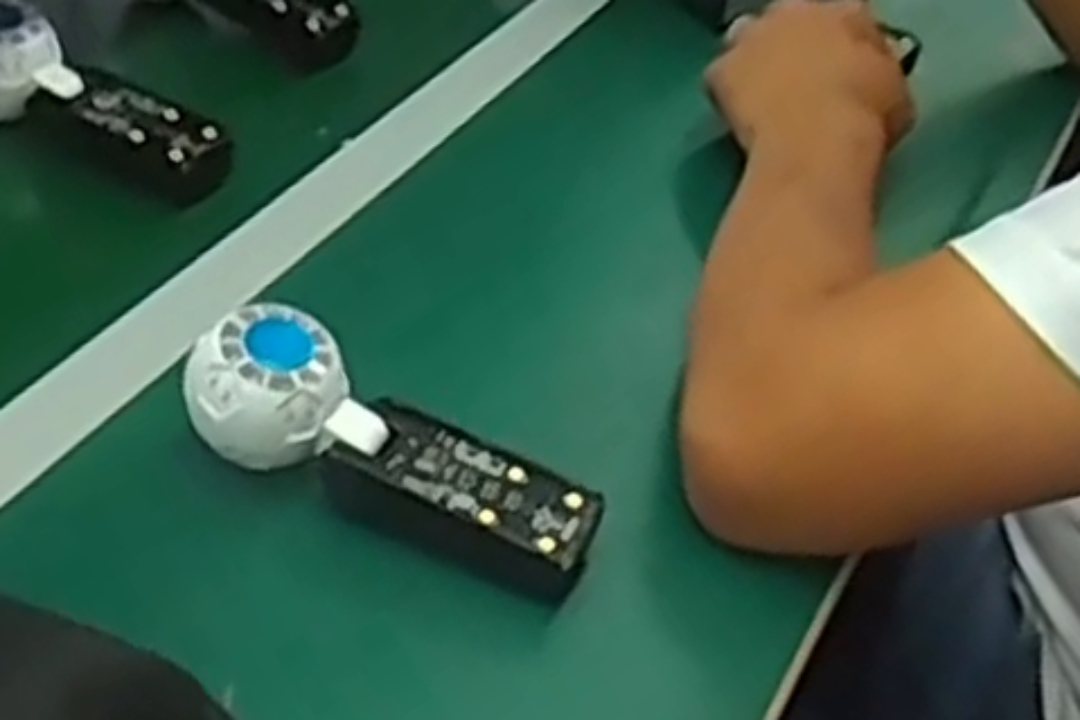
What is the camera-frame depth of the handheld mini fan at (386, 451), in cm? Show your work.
Opposite edges: (189, 352), (590, 553)
Physical span across the line of sight ≈ 17.7 cm
Span in pixels = √((590 − 189)² + (553 − 352)²) = 449 px
Focal length ≈ 1500 px
Depth = focal length × physical span / span in pixels = 1500 × 17.7 / 449 = 59.1 cm
